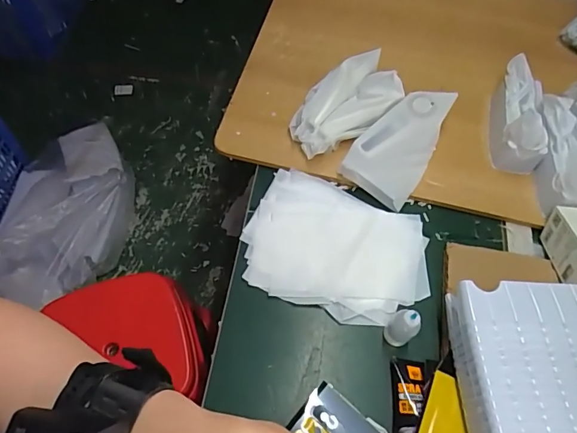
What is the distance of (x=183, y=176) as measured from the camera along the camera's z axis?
5.042 feet

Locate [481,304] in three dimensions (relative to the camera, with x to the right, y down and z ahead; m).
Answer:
(0.231, 0.105, 0.527)

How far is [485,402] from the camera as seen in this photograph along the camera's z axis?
1.563 feet

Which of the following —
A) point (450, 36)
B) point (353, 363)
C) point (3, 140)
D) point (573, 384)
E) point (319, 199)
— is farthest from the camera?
point (3, 140)

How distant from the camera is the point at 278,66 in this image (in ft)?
2.70

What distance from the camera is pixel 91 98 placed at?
5.512ft

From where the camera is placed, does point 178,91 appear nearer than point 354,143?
No

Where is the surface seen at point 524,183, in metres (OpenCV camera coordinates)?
(0.389, -0.055, 0.725)

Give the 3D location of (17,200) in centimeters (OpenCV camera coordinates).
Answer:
(-78.6, -4.6, 127.9)

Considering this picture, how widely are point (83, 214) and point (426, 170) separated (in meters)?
0.99

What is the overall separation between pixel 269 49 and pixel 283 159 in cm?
25.8

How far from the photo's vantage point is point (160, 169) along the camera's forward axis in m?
1.54

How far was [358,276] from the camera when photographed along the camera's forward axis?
2.086 feet

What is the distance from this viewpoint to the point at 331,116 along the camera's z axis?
28.20 inches

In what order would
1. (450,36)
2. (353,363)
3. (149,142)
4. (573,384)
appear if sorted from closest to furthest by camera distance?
(573,384), (353,363), (450,36), (149,142)

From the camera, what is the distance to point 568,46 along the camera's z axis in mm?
885

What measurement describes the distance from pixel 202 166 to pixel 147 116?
356 millimetres

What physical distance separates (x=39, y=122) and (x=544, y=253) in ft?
5.60

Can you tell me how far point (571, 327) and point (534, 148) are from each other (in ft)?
0.97

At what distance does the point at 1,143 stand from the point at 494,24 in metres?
1.37

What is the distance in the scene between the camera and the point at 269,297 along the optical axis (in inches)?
24.58

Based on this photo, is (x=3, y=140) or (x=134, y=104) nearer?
(x=3, y=140)

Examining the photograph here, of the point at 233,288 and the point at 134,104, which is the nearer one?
the point at 233,288
